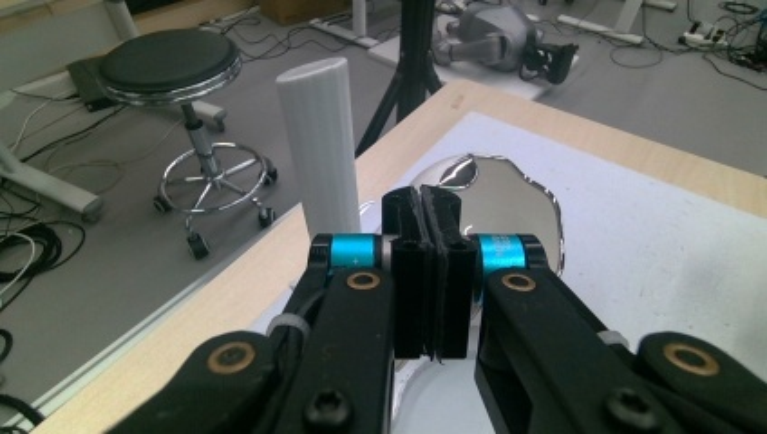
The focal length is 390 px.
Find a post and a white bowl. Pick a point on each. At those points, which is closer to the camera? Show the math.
Post: at (319, 143), depth ≈ 11.5 cm
White bowl: at (438, 402), depth ≈ 28.9 cm
Comparison: 11.5 < 28.9
Closer to the camera: post
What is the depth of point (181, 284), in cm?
108.6
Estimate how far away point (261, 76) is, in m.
1.87
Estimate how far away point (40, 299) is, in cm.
104.9
